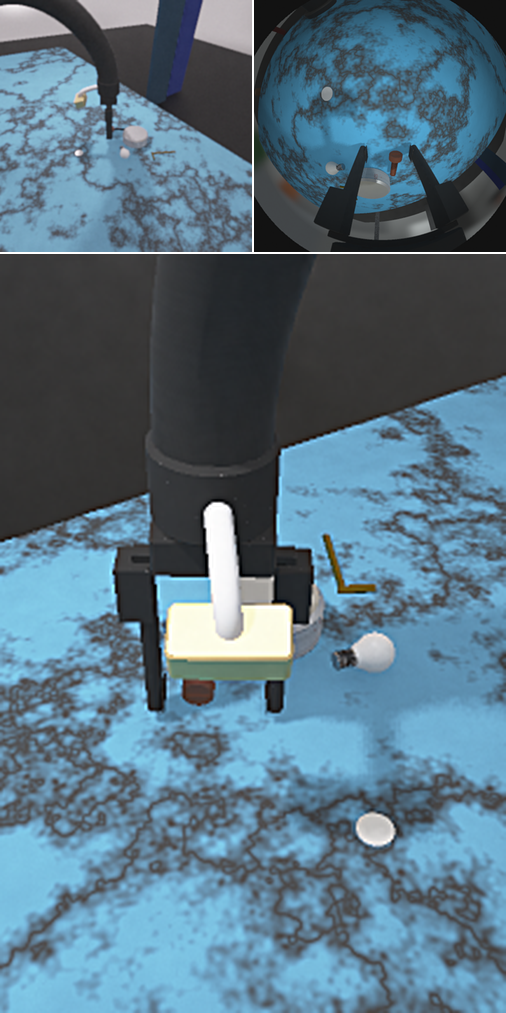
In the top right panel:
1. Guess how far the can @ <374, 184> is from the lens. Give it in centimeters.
Roughly 13.5cm
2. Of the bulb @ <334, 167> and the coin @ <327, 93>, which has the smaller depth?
The coin
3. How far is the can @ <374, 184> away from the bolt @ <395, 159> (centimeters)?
Roughly 6.2cm
